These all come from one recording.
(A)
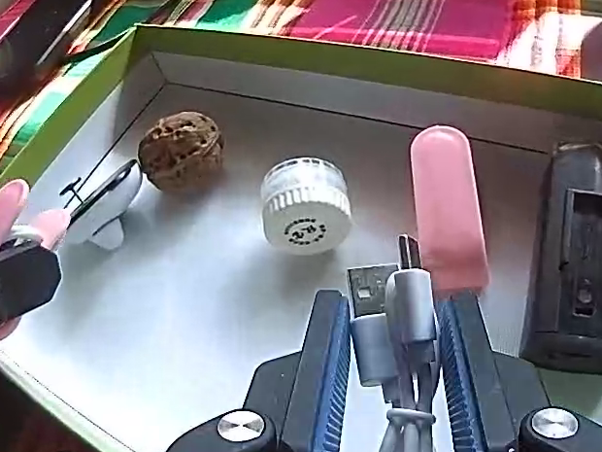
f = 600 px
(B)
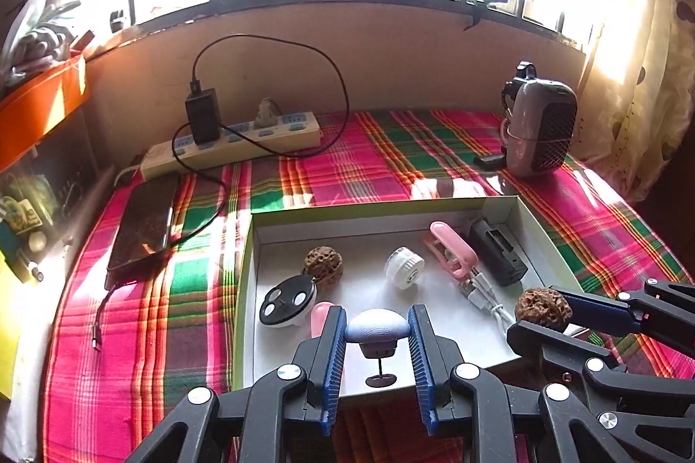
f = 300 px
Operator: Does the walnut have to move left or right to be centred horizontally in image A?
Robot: right
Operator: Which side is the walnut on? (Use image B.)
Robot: right
